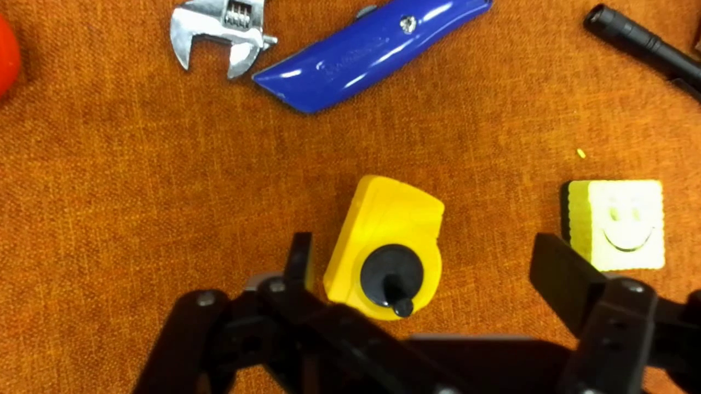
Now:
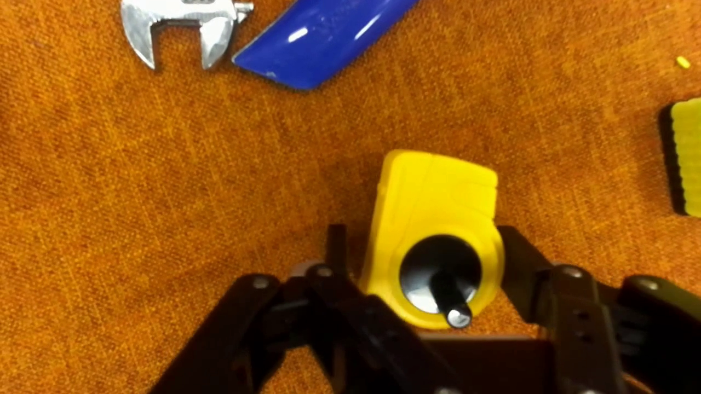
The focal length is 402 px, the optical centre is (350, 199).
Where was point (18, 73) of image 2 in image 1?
[67, 46]
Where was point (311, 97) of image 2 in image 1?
[308, 119]
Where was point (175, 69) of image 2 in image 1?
[202, 73]
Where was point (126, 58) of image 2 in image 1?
[163, 56]
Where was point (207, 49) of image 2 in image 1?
[232, 64]
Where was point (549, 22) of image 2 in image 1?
[493, 104]
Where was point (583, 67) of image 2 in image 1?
[512, 142]
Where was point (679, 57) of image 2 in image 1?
[579, 149]
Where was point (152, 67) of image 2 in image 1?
[186, 68]
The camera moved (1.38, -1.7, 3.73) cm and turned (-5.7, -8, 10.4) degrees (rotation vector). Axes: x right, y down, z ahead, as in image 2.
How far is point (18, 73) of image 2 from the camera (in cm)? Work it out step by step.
In image 1: (67, 46)
Lens distortion: small
Corrected for the turn = (67, 46) rotated by (5.7, 8, -10.4) degrees = (111, 61)
Disparity in x = 111 − 18 = 93 px
Pixels from centre = 111 − 350 = -239 px
Depth = (focal length × move right − pixels from centre × move ahead) ÷ disparity = (402 × 1.38 − (-239) × 3.73) ÷ 93 = (554.76 − (-891.47)) ÷ 93 = 1446.23 ÷ 93 = 15.6 cm
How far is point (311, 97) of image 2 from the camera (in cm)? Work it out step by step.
In image 1: (308, 119)
Lens distortion: small
Corrected for the turn = (308, 119) rotated by (5.7, 8, -10.4) degrees = (346, 81)
Disparity in x = 346 − 311 = 35 px
Pixels from centre = 346 − 350 = -4 px
Depth = (focal length × move right − pixels from centre × move ahead) ÷ disparity = (402 × 1.38 − (-4) × 3.73) ÷ 35 = (554.76 − (-14.92)) ÷ 35 = 569.68 ÷ 35 = 16.3 cm
